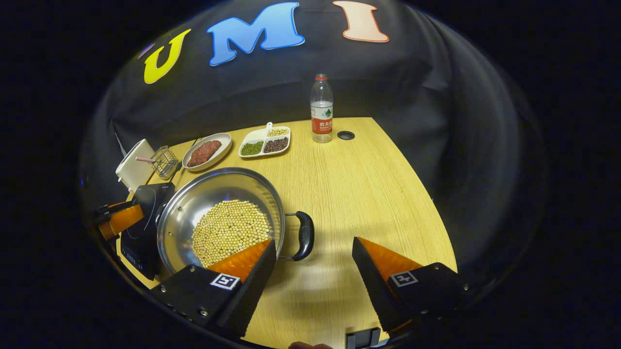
Check if the spot at (361, 70) is closer to camera than the pot located at (213, 194).
=> no
Give the 3D distance separating the spot at (386, 192) and the pot located at (213, 194). Give it in cm. No need to be exact. Answer in a sentence.
=> The straight-line distance between the spot at (386, 192) and the pot located at (213, 194) is 36 cm.
How far does the camera sit from the spot at (281, 123) (cm)? No need to be exact. Answer in a sentence.
=> The distance from the camera to the spot at (281, 123) is 57 cm.
Let me check the distance from the spot at (361, 70) to the spot at (369, 177). Give it in cm. No need to be exact. Answer in a sentence.
=> The actual distance between the spot at (361, 70) and the spot at (369, 177) is close to 41 cm.
